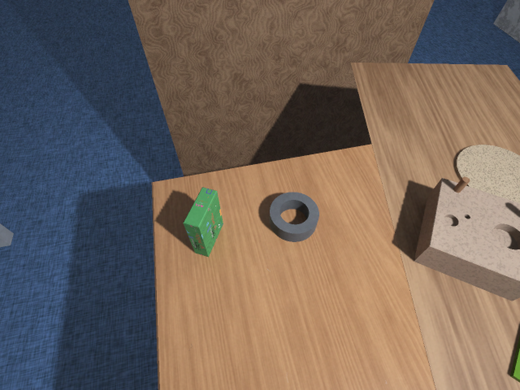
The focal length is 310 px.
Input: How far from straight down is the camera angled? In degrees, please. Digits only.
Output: 36
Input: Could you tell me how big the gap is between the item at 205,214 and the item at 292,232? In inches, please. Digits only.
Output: 2
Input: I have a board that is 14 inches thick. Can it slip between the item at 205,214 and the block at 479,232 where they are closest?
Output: No.
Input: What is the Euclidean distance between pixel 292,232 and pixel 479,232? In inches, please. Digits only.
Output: 7
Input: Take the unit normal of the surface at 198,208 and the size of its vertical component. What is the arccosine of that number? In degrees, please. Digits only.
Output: 0
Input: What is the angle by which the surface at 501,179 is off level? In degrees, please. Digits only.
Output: 0
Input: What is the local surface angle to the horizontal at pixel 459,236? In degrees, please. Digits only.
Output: 0
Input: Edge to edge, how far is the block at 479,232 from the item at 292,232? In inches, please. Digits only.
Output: 4
